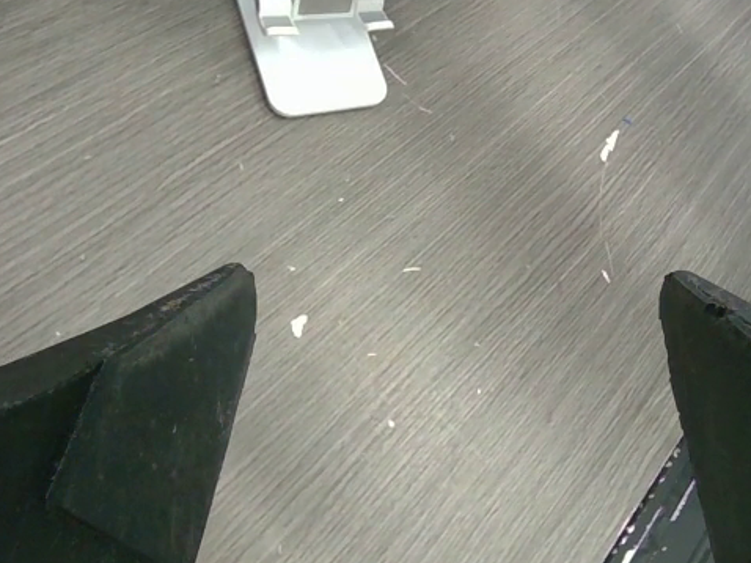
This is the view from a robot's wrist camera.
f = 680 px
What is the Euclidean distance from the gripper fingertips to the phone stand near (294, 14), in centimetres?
23.2 cm.
